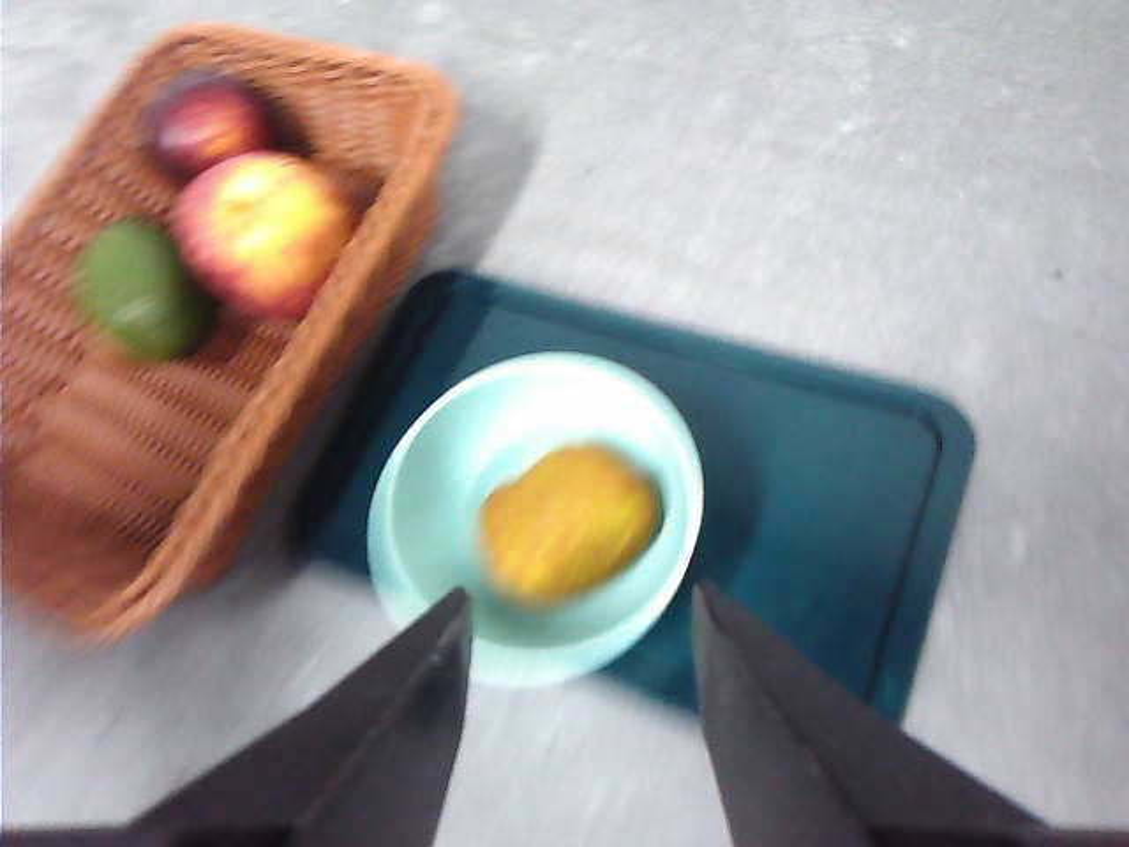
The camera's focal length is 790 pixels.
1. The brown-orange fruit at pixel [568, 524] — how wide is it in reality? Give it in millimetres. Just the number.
52
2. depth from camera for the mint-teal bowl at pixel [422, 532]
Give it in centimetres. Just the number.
31.0
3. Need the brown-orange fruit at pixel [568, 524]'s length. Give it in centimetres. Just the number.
7.3
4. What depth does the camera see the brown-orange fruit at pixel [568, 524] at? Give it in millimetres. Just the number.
295
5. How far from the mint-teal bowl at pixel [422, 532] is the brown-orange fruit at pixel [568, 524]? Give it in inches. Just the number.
2.3
